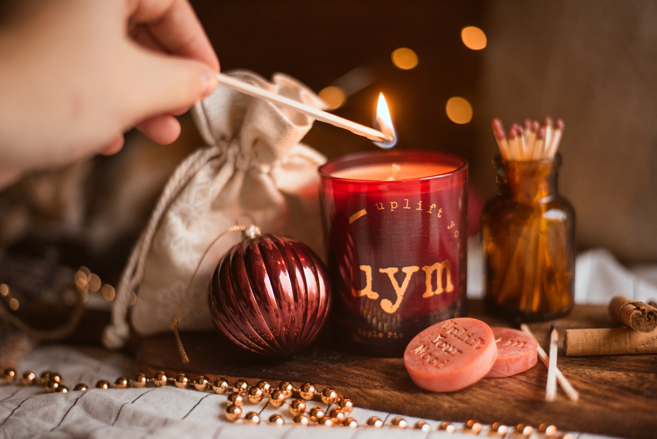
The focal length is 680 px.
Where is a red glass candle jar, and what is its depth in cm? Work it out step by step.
Position in the image: (394, 245)
Edges: (388, 355), (400, 150)
Apparent span = sqrt((400 - 388)^2 + (355 - 150)^2) = 205 px
Actual span: about 9.5 cm
Depth = focal length * actual span / apparent span = 680 * 9.5 / 205 = 31.5 cm
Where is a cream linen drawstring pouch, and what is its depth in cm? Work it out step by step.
Position in the image: (221, 202)
Edges: (119, 346), (306, 88)
Apparent span = sqrt((306 - 119)^2 + (346 - 88)^2) = 319 px
Actual span: about 16.4 cm
Depth = focal length * actual span / apparent span = 680 * 16.4 / 319 = 35.0 cm
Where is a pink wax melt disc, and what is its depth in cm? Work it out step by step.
Position in the image: (450, 354)
Edges: (407, 370), (494, 338)
Apparent span = sqrt((494 - 407)^2 + (370 - 338)^2) = 93 px
Actual span: about 3.9 cm
Depth = focal length * actual span / apparent span = 680 * 3.9 / 93 = 28.5 cm
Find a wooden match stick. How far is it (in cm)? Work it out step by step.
Position in the image: (305, 109)
Edges: (217, 77), (393, 143)
Apparent span = sqrt((393 - 217)^2 + (143 - 77)^2) = 188 px
Actual span: about 8.2 cm
Depth = focal length * actual span / apparent span = 680 * 8.2 / 188 = 29.7 cm
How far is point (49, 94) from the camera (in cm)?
23.0
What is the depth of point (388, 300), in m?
0.314
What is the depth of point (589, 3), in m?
0.425
